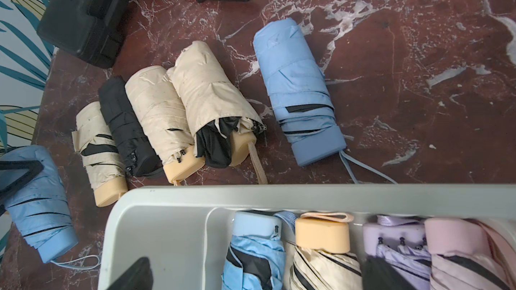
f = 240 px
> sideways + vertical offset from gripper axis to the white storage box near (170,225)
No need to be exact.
Move the gripper 83 millimetres to the left and 82 millimetres down.
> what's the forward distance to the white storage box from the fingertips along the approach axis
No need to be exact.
Approximately 99 millimetres.
